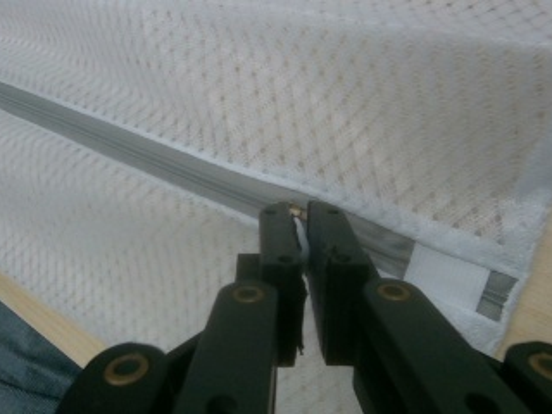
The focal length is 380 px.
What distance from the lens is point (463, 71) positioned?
0.434 feet

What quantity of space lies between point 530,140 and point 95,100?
197mm

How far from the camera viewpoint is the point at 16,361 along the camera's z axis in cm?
23.3

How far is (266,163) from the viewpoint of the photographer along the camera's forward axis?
0.158 metres

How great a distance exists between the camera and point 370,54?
0.144m

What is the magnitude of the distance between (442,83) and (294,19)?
0.214 feet

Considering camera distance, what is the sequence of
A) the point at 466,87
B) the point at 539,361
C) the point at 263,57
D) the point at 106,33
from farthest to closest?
the point at 106,33 > the point at 263,57 > the point at 466,87 > the point at 539,361

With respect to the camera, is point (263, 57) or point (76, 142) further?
point (76, 142)

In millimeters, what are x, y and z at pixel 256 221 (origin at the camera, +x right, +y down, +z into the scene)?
(-8, 6, 156)

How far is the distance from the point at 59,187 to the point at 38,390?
136 millimetres

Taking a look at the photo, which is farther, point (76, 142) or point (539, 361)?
point (76, 142)

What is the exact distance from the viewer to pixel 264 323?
0.063 metres

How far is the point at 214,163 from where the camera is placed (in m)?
0.168

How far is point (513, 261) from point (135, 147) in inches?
6.53

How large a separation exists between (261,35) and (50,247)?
156 mm

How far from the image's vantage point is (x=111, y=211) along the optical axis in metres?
0.183

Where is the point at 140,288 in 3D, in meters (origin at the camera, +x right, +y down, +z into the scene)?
(-0.065, 0.039, 0.177)

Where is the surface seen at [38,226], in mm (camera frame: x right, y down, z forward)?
(-132, 11, 203)

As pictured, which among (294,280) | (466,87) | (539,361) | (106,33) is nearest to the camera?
(539,361)

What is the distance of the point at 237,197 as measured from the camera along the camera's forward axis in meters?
0.161

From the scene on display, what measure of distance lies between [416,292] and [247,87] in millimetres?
121

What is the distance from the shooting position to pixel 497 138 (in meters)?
0.129
